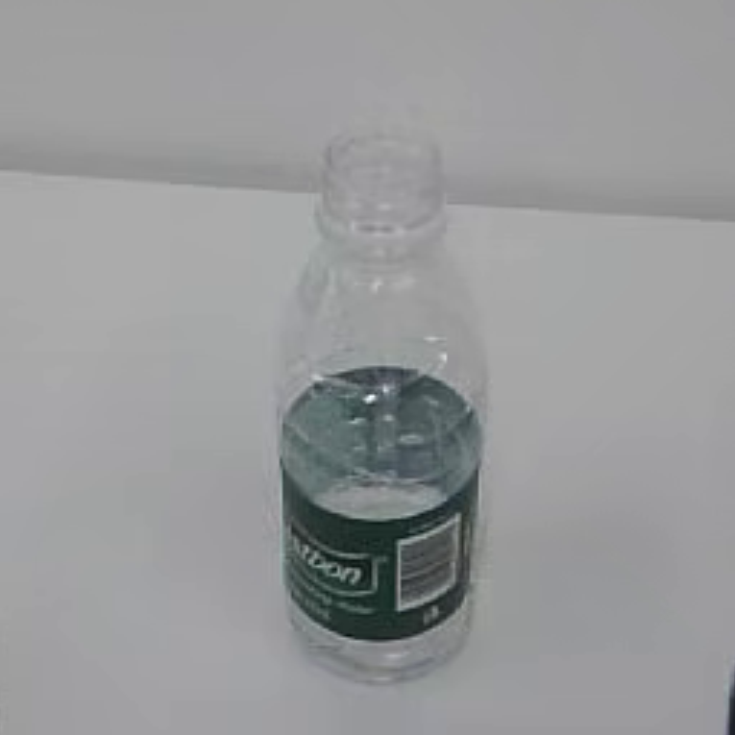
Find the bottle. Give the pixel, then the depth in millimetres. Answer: (376, 416), 368 millimeters
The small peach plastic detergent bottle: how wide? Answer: I can't see the small peach plastic detergent bottle here.
